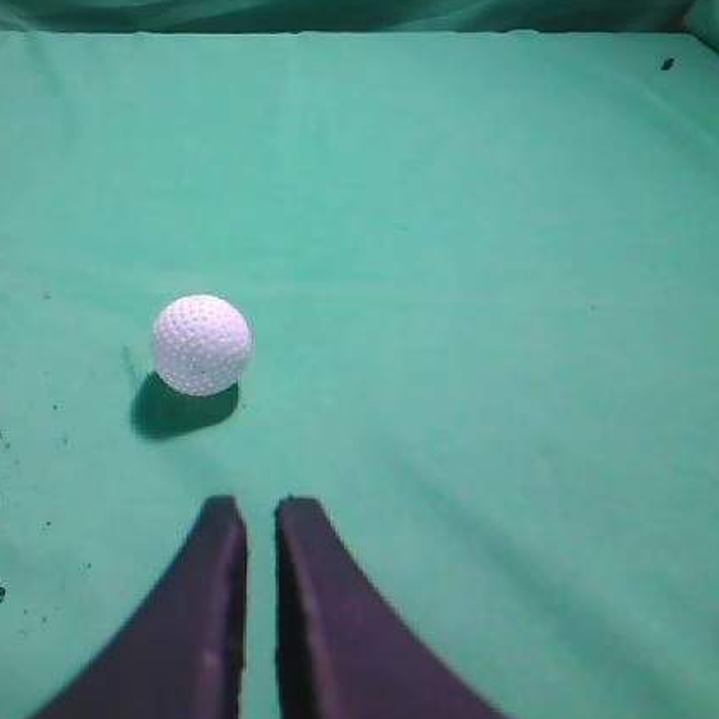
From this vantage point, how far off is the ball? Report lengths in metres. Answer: About 0.319 m.
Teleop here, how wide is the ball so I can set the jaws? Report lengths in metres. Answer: 0.040 m or so.
